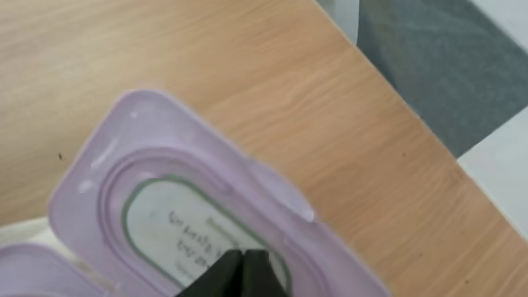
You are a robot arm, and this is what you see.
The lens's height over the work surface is 8.4 in.
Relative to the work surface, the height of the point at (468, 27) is 2.5 in.
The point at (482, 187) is 0.0 in above the work surface.
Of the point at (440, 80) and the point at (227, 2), the point at (440, 80) is higher.
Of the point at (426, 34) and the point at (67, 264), the point at (426, 34) is higher.
